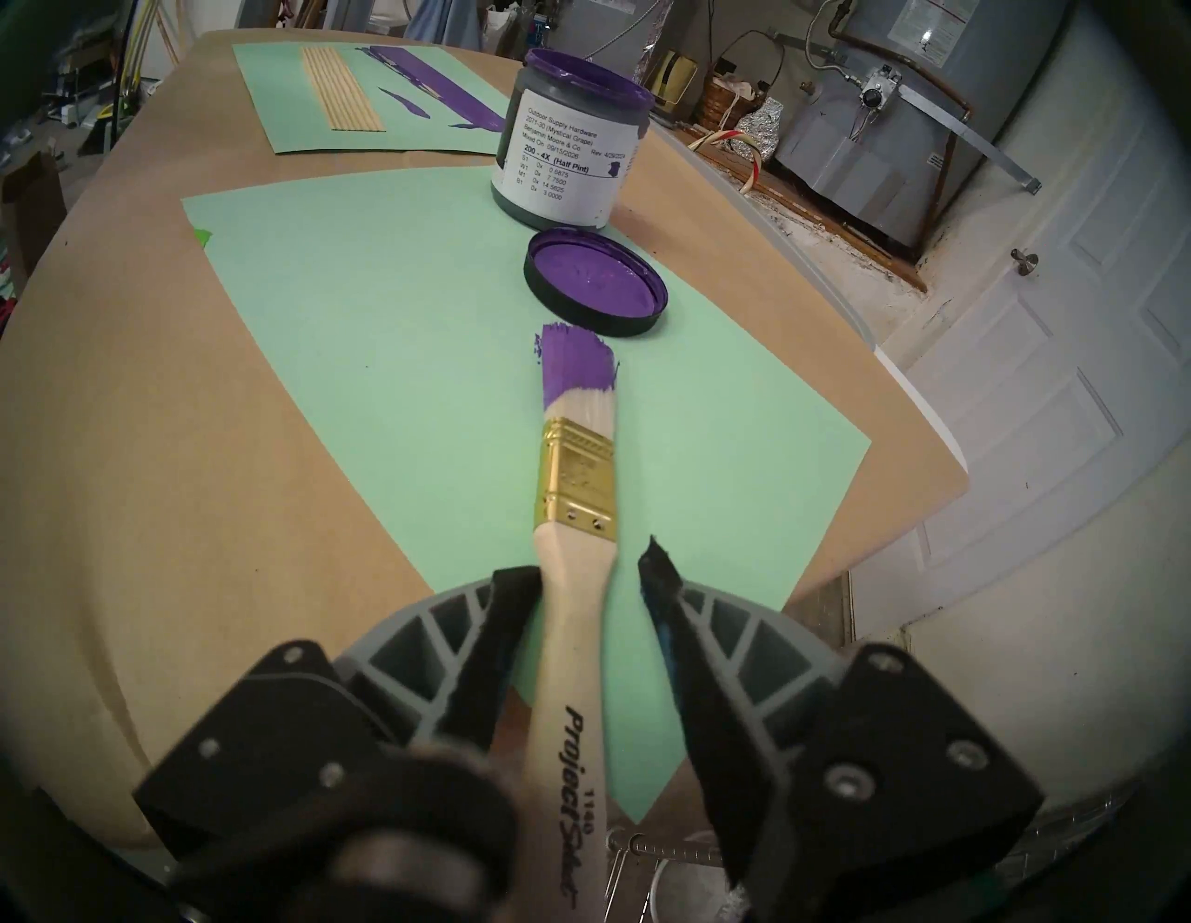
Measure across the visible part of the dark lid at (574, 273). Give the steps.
True size ~ 7.1 cm
Opposite edges: (527, 253), (662, 312)
Size in pixels = sqrt((662 - 527)**2 + (312 - 253)**2) = 147 px
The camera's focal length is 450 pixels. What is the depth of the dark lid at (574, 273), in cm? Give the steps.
Depth = focal length * true size / size in pixels = 450 * 7.1 / 147 = 21.7 cm
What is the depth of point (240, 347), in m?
0.131
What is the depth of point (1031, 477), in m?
0.784
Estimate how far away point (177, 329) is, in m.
0.124
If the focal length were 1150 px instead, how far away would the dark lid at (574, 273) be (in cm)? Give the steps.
Depth = focal length * true size / size in pixels = 1150 * 7.1 / 147 = 55.5 cm
